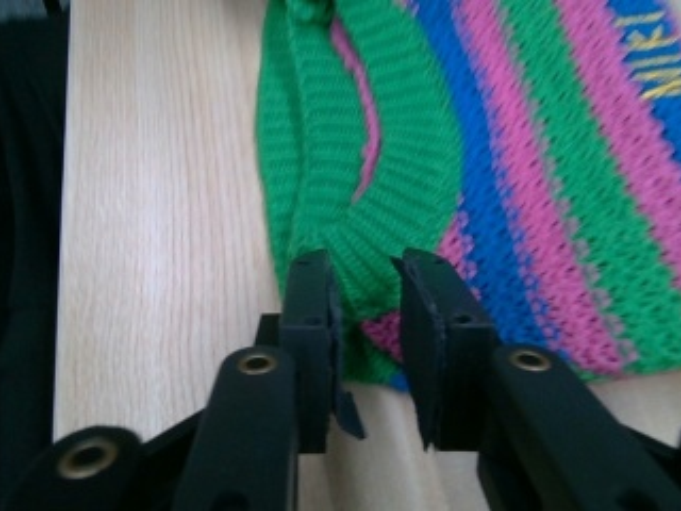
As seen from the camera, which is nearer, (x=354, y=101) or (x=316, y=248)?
(x=316, y=248)

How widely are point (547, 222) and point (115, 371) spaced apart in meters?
0.121

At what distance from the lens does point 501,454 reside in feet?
0.220

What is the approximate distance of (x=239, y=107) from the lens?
151 millimetres

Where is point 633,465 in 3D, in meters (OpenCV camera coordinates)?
(0.031, 0.022, 0.050)

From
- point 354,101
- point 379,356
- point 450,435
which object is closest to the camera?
point 450,435

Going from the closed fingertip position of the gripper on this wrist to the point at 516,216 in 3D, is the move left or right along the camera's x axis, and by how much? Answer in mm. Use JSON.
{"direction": "right", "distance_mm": 39}

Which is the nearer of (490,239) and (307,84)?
(490,239)

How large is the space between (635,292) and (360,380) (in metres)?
0.077

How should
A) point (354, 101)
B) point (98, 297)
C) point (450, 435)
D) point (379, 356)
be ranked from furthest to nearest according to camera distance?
1. point (354, 101)
2. point (98, 297)
3. point (379, 356)
4. point (450, 435)

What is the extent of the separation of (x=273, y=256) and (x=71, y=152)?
7.2 cm

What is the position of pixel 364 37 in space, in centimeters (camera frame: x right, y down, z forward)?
(0.8, -7.1, 15.0)

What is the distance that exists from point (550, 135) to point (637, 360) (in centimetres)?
7.0

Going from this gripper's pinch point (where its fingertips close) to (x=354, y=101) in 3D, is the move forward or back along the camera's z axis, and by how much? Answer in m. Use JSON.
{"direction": "forward", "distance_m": 0.029}

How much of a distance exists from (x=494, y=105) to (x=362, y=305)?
89 mm

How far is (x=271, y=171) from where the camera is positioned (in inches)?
5.28

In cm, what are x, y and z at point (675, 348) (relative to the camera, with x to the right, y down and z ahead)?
(8.3, 2.3, 11.5)

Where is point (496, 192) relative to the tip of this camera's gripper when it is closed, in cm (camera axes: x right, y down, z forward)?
(3.6, -2.3, 1.2)

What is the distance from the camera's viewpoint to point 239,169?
0.462 feet

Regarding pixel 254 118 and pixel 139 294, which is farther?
pixel 254 118

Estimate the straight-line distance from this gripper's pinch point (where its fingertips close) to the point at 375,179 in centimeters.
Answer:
2.8

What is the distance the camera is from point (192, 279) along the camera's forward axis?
0.125m

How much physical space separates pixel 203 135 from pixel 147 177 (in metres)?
0.022

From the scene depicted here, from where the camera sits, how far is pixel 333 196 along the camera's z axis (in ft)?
0.393

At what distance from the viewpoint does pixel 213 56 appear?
15.9 cm

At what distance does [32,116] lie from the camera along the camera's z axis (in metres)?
0.206

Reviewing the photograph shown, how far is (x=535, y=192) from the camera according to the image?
0.135 m
